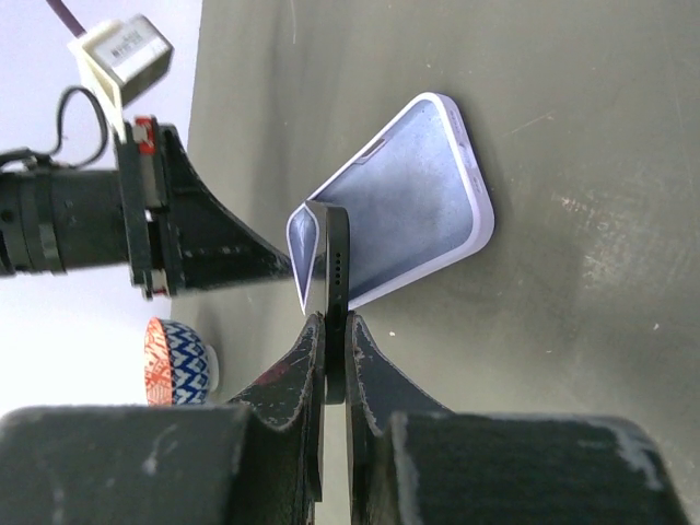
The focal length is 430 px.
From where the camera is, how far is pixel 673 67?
128 mm

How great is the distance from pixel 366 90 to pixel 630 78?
140 millimetres

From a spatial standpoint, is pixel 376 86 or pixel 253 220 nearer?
pixel 376 86

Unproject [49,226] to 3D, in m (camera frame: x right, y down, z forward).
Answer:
(-0.153, -0.020, 0.217)

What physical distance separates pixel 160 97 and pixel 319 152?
32.9 cm

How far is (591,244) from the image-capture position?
148mm

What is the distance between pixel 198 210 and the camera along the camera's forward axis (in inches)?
9.99

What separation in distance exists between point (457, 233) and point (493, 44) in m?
0.080

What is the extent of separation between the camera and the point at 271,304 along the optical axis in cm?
34.4

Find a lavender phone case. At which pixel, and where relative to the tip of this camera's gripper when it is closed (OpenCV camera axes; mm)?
[421, 191], offset (38, -55, 53)

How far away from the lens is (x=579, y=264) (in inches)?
5.95

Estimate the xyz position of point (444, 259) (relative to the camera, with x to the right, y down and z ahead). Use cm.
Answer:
(4.2, -0.3, 19.1)

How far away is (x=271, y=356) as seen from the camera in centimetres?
34.5

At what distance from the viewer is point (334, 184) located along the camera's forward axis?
25.6cm

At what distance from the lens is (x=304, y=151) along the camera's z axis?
300 mm

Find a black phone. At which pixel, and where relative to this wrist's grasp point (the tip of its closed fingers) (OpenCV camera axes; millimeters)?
[336, 257], offset (0, -23, -22)

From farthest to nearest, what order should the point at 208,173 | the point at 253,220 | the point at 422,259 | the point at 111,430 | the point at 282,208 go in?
the point at 208,173 → the point at 253,220 → the point at 282,208 → the point at 422,259 → the point at 111,430

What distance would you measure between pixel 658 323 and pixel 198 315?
453 mm

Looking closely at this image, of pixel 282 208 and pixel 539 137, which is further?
pixel 282 208

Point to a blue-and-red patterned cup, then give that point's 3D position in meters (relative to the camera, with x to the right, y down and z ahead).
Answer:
(181, 362), at (-0.155, 0.088, 0.391)
